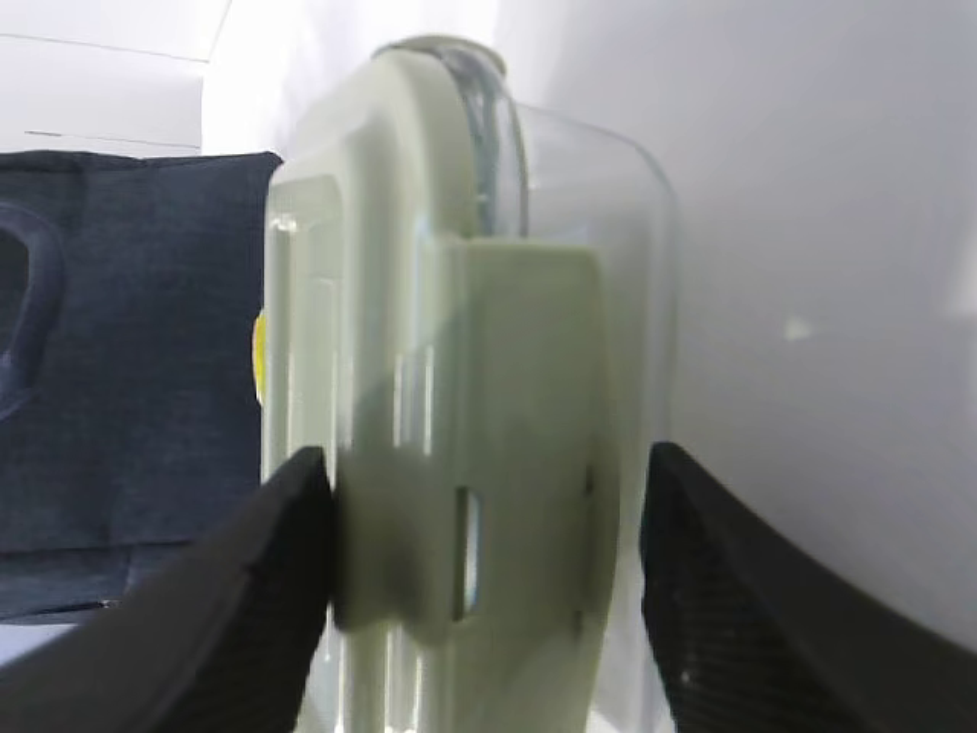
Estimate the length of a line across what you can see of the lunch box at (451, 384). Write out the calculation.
Real size ~ 8.4 cm
Edge pixels: (268, 382), (669, 387)
Size in pixels = sqrt((669 - 268)**2 + (387 - 382)**2) = 401 px
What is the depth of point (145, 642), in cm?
6.8
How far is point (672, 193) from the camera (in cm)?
13.9
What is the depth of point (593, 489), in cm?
10.2
